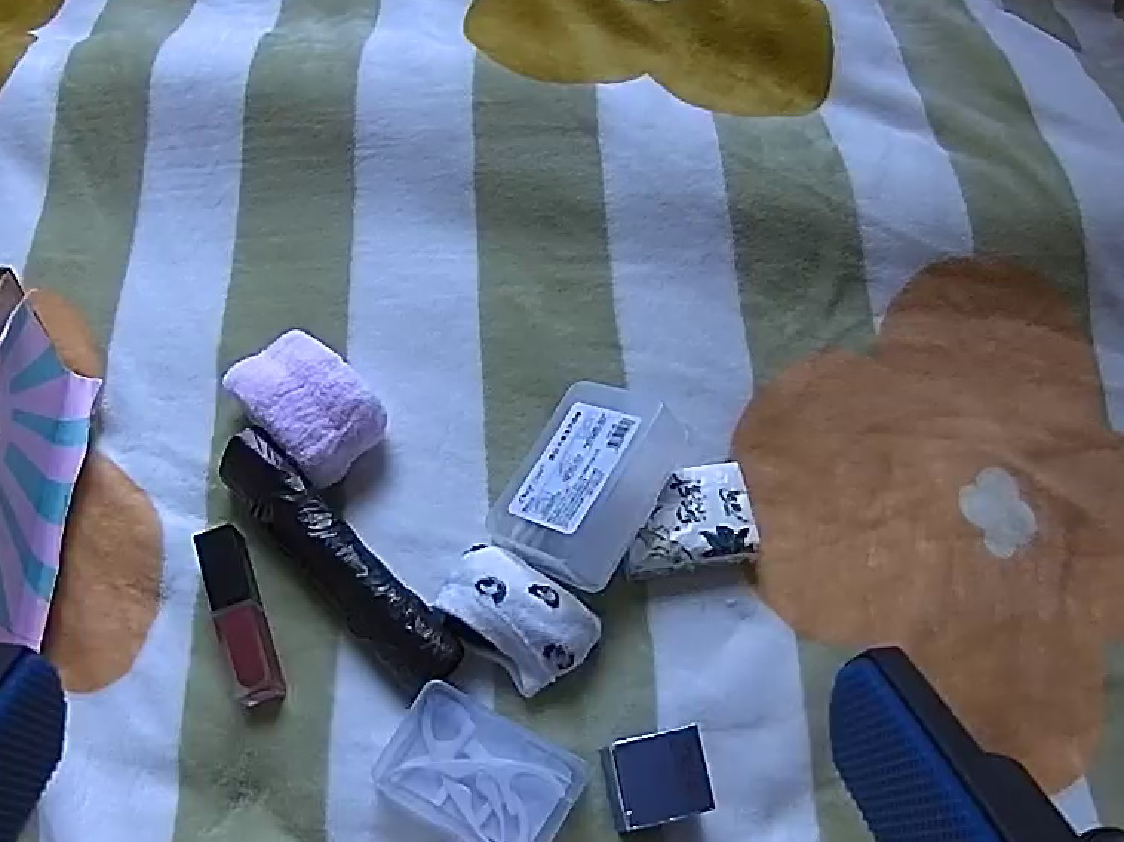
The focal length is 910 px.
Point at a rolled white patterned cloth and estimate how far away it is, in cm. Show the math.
Location: (524, 608)
Opposite edges: (463, 554), (572, 669)
Apparent size = √((572 − 463)² + (669 − 554)²) = 158 px
Actual size ≈ 6.8 cm
Distance from the camera = focal length × actual size ÷ apparent size = 910 × 6.8 ÷ 158 = 39.2 cm
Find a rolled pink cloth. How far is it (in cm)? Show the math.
Location: (307, 403)
Opposite edges: (272, 437), (347, 363)
Apparent size = √((347 − 272)² + (437 − 363)²) = 105 px
Actual size ≈ 4.9 cm
Distance from the camera = focal length × actual size ÷ apparent size = 910 × 4.9 ÷ 105 = 42.5 cm
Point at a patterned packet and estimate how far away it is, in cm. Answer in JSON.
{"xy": [693, 535], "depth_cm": 38.8}
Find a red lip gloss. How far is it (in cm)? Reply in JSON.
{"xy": [243, 617], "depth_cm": 38.5}
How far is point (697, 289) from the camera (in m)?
0.455
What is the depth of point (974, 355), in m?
0.418
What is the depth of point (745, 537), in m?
0.387
